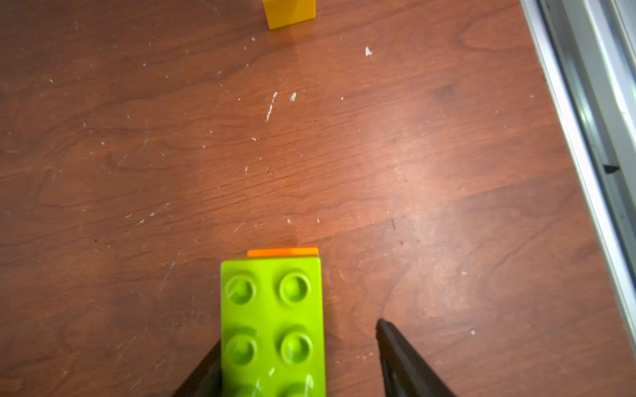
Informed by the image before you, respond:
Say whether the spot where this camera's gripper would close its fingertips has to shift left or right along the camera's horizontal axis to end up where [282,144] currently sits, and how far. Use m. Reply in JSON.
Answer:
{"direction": "left", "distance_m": 0.020}

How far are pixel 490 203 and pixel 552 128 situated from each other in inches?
2.41

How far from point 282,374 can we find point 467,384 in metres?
0.13

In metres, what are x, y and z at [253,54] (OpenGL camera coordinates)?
(-0.039, 0.091, -0.144)

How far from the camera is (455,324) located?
13.5 centimetres

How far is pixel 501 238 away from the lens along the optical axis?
13.8 centimetres

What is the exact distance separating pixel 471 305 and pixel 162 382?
0.19m

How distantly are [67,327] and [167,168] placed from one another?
0.368ft

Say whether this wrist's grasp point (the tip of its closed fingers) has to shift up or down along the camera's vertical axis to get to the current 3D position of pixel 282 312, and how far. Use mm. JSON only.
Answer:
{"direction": "up", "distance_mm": 19}

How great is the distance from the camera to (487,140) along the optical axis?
141 mm

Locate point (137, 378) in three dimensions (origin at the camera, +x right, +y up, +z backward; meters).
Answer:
(-0.108, -0.101, -0.137)

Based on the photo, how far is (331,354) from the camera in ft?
0.44

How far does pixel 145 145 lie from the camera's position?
14.2cm

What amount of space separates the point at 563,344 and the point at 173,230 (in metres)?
0.25

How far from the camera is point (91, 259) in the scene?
14.0 cm

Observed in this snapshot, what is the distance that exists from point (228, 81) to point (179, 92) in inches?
1.28

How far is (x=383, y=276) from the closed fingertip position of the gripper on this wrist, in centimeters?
6.0

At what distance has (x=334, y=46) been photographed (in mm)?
144

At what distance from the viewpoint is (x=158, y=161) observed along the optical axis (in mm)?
142

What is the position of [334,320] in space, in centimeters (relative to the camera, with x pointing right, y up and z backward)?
(1.3, -6.6, -13.6)

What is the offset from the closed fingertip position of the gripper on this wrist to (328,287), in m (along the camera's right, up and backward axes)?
(0.009, 0.002, -0.042)

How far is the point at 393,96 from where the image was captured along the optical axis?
0.467 feet
